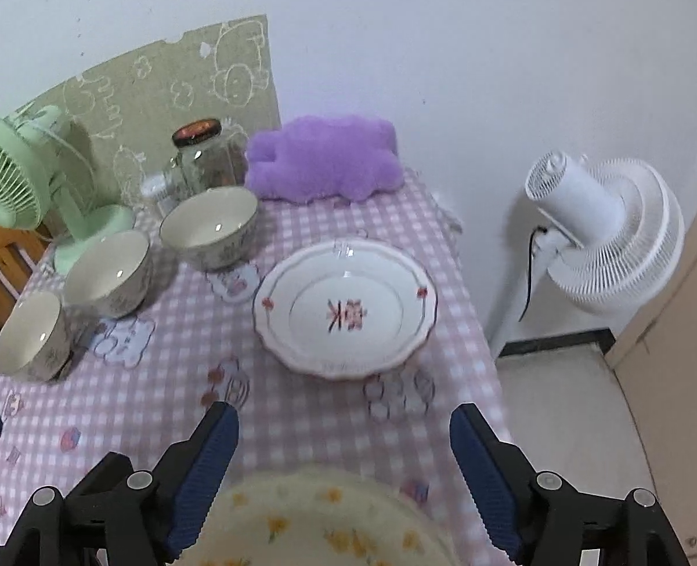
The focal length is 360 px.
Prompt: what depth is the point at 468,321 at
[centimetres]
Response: It's 35.5 centimetres away.

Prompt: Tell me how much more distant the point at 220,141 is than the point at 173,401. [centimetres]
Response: Something like 14.0 centimetres.

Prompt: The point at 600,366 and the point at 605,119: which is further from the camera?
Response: It would be the point at 600,366.

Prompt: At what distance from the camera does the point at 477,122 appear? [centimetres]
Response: 54.2 centimetres.

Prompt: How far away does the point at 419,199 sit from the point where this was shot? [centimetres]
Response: Somewhere near 51.2 centimetres.

